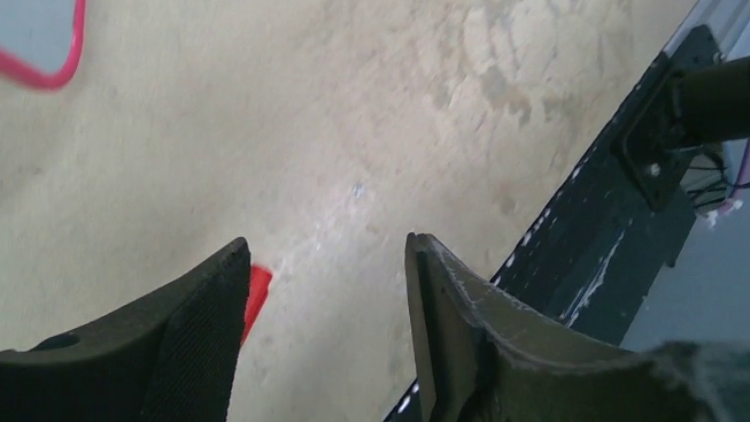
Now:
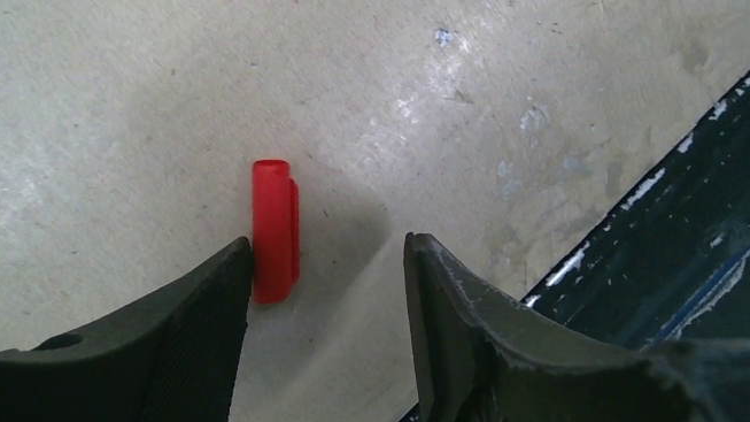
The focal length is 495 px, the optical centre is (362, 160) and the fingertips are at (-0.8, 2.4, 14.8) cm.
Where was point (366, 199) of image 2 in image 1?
[312, 298]
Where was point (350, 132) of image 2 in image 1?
[302, 252]
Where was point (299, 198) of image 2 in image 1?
[268, 291]
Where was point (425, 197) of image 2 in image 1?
[350, 297]
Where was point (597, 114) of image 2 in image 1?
[454, 241]
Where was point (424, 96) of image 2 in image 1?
[348, 228]
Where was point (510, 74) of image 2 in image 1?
[400, 214]
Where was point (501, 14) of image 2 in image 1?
[392, 177]
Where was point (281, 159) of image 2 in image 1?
[258, 269]
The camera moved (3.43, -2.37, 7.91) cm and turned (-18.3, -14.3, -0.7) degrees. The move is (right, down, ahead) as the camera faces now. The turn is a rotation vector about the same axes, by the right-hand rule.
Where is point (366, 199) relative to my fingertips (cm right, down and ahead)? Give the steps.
Same point in image 1: (312, 298)
Lens distortion: small
With the camera's turn undone = (312, 298) rotated by (18.3, 14.3, 0.7) degrees = (436, 136)
Shift in x = 436 − 366 = 70 px
Pixels from centre = 436 − 362 = 74 px
Depth = (focal length × move right − pixels from centre × move ahead) ÷ shift = (495 × 3.43 − 74 × 7.91) ÷ 70 = (1697.85 − 585.34) ÷ 70 = 1112.51 ÷ 70 = 15.9 cm
Right of the camera = (x − centre x) × depth ÷ focal length = (366 − 362) × 15.9 ÷ 495 = 0.1 cm
Down from the camera = (y − centre y) × depth ÷ focal length = (199 − 160) × 15.9 ÷ 495 = 1.3 cm
Offset = (right, down, depth) − fingertips = (0.1, 1.3, 15.9) − (-0.8, 2.4, 14.8) = (0.9, -1.1, 1.1) cm
Between the fingers? no
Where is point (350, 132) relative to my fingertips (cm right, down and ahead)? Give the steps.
Same point in image 1: (302, 252)
Lens distortion: small
With the camera's turn undone = (302, 252) rotated by (18.3, 14.3, 0.7) degrees = (427, 92)
Shift in x = 427 − 350 = 77 px
Pixels from centre = 427 − 362 = 65 px
Depth = (focal length × move right − pixels from centre × move ahead) ÷ shift = (495 × 3.43 − 65 × 7.91) ÷ 77 = (1697.85 − 514.15) ÷ 77 = 1183.7 ÷ 77 = 15.4 cm
Right of the camera = (x − centre x) × depth ÷ focal length = (350 − 362) × 15.4 ÷ 495 = -0.4 cm
Down from the camera = (y − centre y) × depth ÷ focal length = (132 − 160) × 15.4 ÷ 495 = -0.9 cm
Offset = (right, down, depth) − fingertips = (-0.4, -0.9, 15.4) − (-0.8, 2.4, 14.8) = (0.4, -3.3, 0.6) cm
Between the fingers? no
